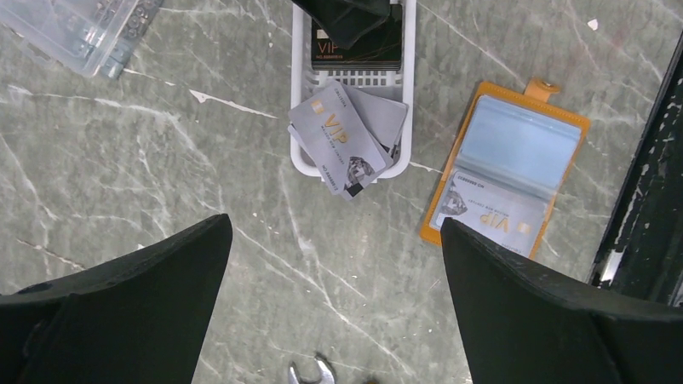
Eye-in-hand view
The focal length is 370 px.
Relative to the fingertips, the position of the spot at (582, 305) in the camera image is lower.
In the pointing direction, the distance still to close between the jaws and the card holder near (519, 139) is 16.1 centimeters.
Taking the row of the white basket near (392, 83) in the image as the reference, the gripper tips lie below it.
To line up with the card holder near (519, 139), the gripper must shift right.
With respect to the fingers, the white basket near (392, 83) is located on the right.
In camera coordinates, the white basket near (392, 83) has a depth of 35.3 centimeters.
